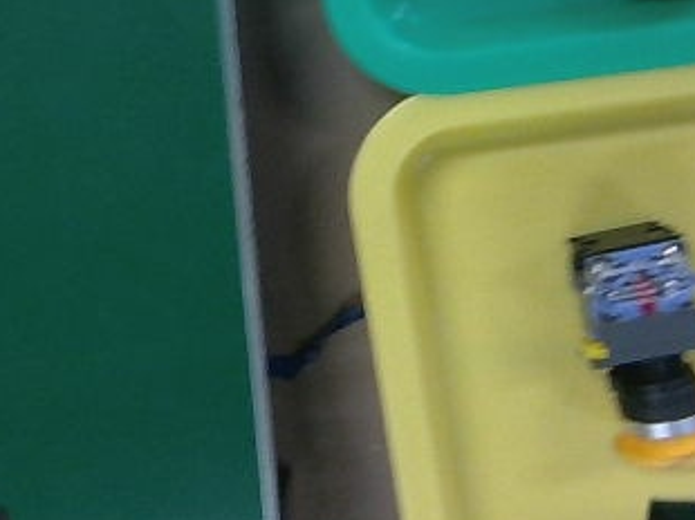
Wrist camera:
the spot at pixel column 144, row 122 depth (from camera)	29.6 cm
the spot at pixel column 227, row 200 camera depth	30.1 cm
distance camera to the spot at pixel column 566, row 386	39.1 cm
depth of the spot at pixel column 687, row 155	36.9 cm
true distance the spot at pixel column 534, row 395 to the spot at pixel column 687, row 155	10.1 cm
